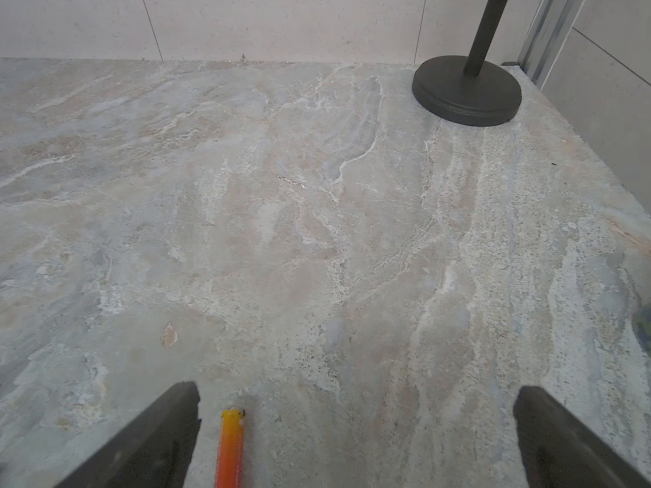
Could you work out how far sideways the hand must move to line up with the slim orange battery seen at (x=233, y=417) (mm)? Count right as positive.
-56

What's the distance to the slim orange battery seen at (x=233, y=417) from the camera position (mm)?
150

